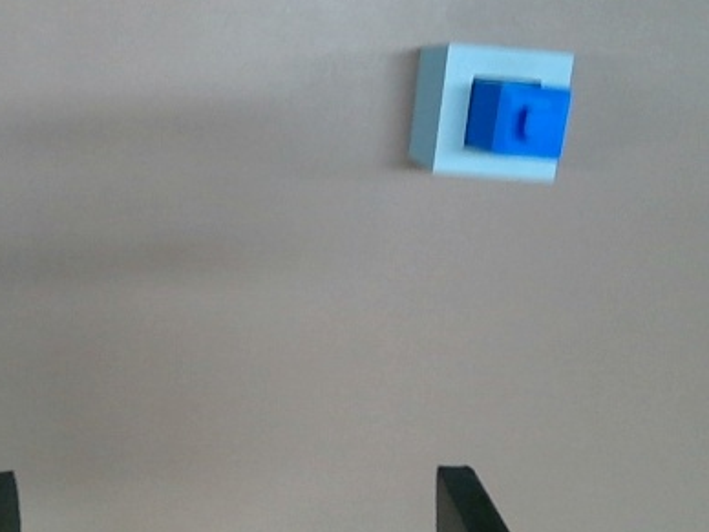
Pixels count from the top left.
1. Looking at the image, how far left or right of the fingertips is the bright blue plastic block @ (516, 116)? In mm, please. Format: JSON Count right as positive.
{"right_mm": 160}
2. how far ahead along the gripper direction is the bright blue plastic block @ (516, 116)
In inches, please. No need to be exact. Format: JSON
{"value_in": 12}
